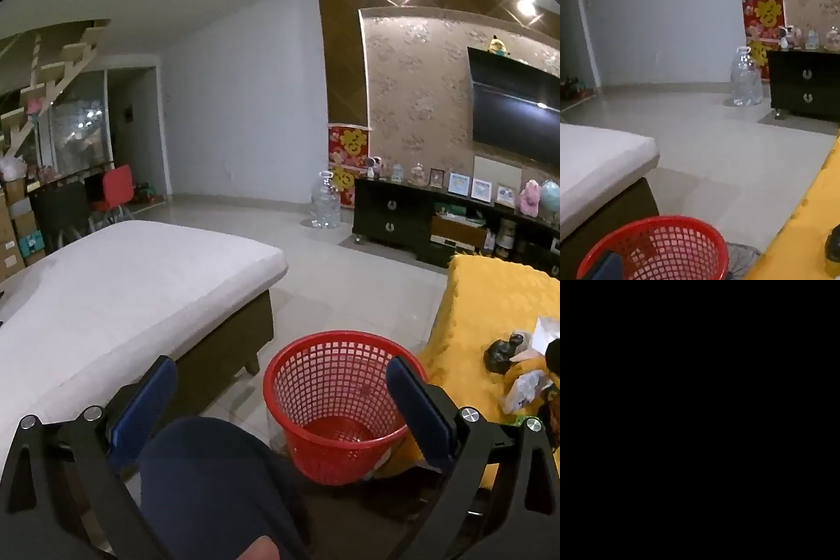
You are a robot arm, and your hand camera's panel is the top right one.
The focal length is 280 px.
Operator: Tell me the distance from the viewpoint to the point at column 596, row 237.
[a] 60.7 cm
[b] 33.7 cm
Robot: [a] 60.7 cm
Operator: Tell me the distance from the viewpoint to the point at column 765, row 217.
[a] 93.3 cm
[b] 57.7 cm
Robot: [a] 93.3 cm
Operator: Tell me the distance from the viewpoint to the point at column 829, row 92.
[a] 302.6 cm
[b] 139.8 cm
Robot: [b] 139.8 cm
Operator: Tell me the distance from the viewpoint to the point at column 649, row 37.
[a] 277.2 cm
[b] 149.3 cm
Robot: [a] 277.2 cm
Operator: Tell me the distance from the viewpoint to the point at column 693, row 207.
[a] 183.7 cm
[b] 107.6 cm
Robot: [b] 107.6 cm
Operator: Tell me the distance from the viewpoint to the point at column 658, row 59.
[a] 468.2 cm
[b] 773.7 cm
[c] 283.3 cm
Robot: [c] 283.3 cm
